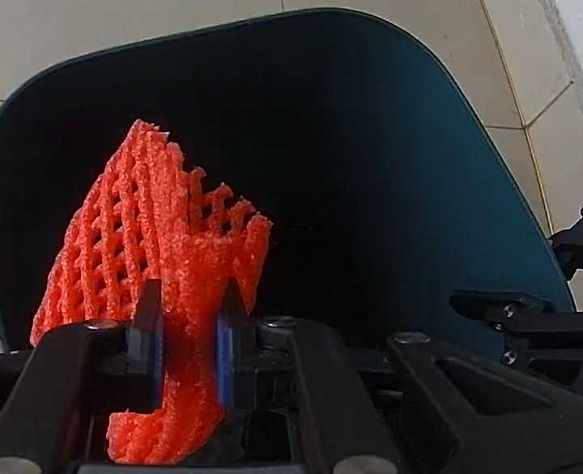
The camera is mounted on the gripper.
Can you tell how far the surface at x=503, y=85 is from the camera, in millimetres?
669 millimetres.
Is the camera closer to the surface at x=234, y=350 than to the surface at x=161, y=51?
Yep.
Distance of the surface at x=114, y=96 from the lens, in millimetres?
253 millimetres.
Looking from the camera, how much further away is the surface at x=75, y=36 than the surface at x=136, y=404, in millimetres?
455 millimetres.
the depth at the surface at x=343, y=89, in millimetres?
308 millimetres.
